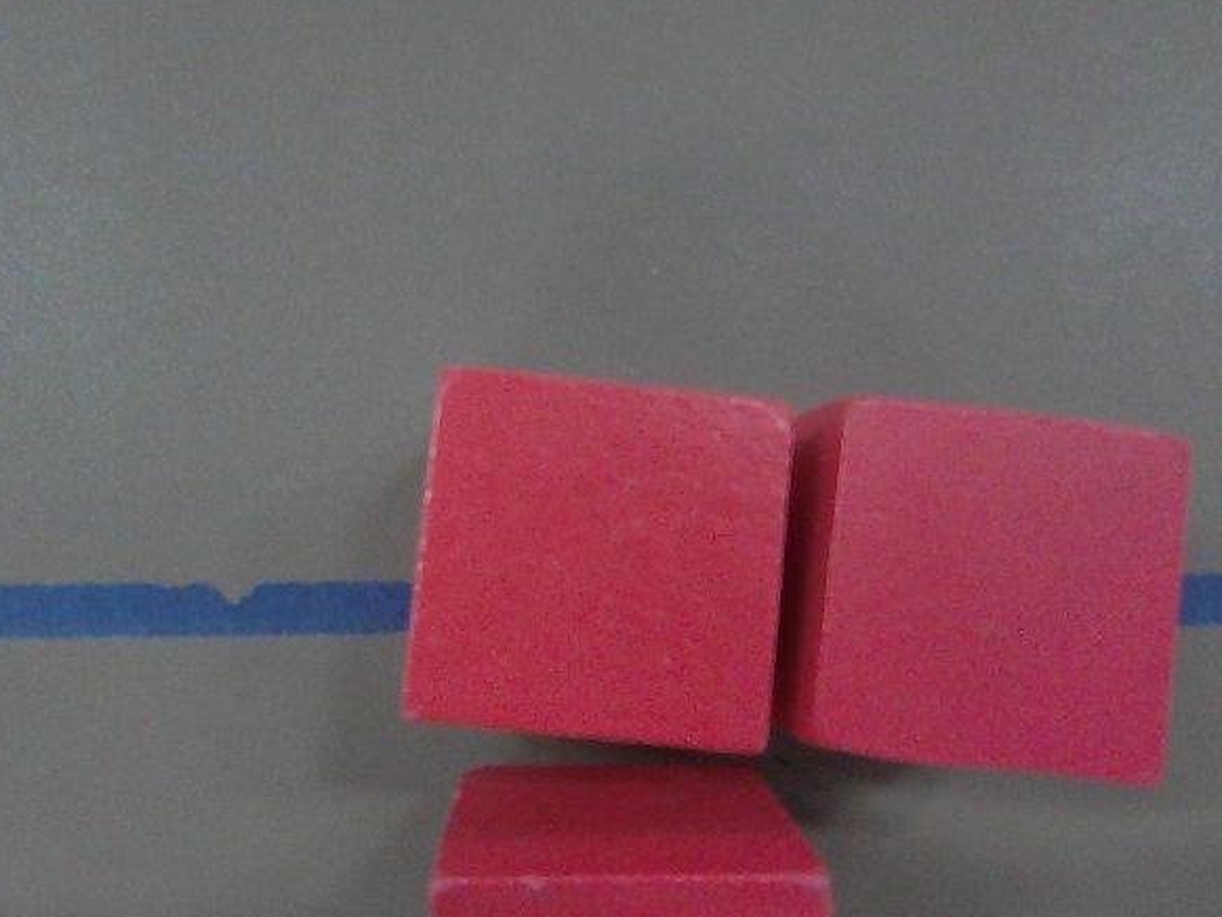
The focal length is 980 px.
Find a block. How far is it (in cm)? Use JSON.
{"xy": [598, 583], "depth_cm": 13.6}
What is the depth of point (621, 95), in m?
0.191
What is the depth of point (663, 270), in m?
0.189
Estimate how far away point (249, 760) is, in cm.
18.1
